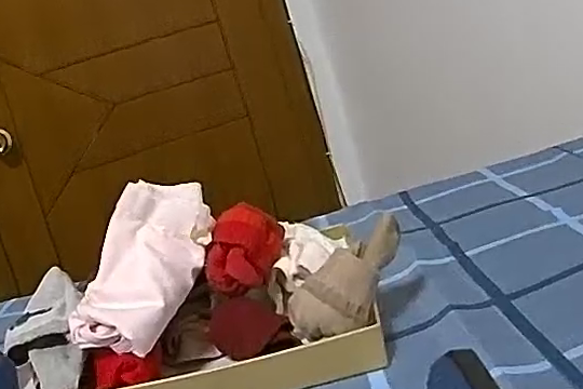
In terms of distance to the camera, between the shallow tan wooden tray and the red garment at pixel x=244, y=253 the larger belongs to the red garment.
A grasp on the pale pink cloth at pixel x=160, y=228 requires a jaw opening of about 0.072m.
